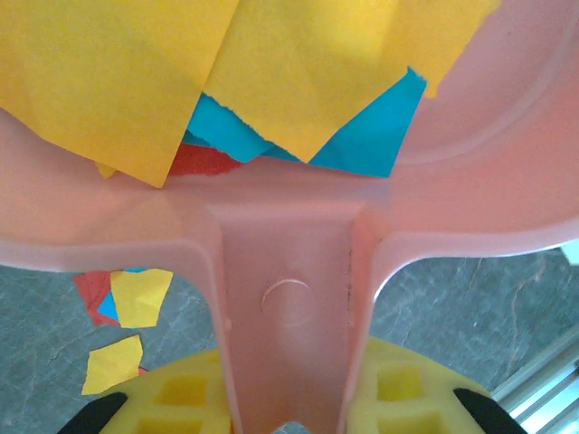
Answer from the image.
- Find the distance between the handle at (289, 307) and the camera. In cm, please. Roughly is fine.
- That's 6 centimeters.
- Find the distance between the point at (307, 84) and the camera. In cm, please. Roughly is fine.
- That's 6 centimeters.
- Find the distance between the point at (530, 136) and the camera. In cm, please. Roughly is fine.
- That's 7 centimeters.
